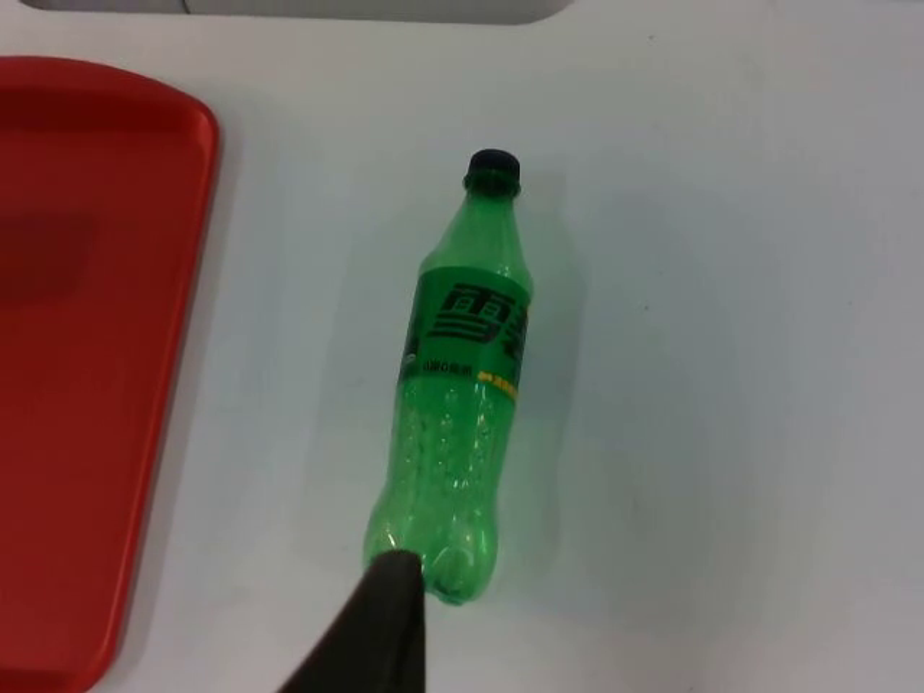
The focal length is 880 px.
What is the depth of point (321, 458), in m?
0.469
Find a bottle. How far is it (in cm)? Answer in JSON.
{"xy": [435, 511], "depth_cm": 39.9}
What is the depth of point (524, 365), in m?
0.481
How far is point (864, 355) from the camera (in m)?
0.468
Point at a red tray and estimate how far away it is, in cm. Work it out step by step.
Location: (107, 150)
Edge pixels: (109, 68), (109, 663)
Size in pixels = 663 − 68 = 595 px
Physical size ≈ 34.9 cm
Depth = focal length × physical size / size in pixels = 880 × 34.9 / 595 = 51.6 cm
